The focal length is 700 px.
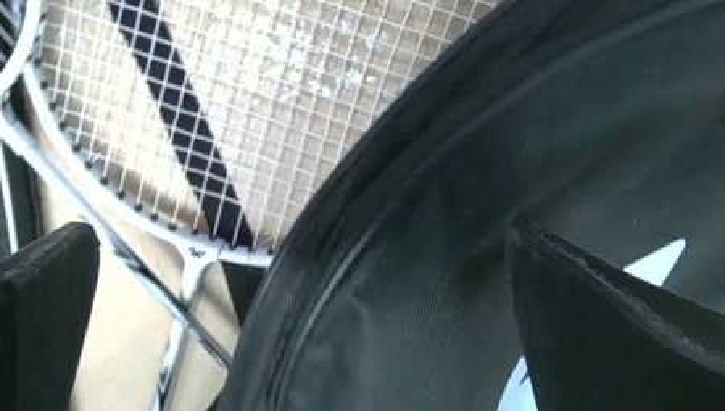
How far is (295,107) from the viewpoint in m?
0.288

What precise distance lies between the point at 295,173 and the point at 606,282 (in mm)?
207

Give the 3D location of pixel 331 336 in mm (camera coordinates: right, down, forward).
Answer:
(-8, 30, 161)

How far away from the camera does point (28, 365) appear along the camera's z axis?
10.8 centimetres

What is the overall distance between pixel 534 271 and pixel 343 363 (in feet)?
0.180

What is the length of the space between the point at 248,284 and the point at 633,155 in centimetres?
21.0

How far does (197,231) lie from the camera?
12.79 inches

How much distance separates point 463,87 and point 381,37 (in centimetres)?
13.0

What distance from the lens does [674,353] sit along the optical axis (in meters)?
0.085

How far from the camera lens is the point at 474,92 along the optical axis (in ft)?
0.477

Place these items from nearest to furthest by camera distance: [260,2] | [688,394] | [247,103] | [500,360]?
1. [688,394]
2. [500,360]
3. [260,2]
4. [247,103]

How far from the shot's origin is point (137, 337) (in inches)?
14.41

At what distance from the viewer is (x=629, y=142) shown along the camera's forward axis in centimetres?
17.0

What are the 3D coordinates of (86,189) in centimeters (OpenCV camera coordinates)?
(-13.0, -0.7, 31.9)

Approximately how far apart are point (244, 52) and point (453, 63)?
151 mm

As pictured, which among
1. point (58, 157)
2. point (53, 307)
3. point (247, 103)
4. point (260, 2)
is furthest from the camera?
point (58, 157)

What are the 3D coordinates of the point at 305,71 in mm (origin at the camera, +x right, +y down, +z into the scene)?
(-24, -54, 280)

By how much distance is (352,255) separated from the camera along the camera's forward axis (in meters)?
0.151

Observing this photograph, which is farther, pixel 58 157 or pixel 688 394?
pixel 58 157

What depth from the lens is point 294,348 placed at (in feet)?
0.526

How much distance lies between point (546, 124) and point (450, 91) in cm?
2.4

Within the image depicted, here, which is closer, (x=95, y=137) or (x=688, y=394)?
(x=688, y=394)

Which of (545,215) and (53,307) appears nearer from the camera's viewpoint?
(53,307)
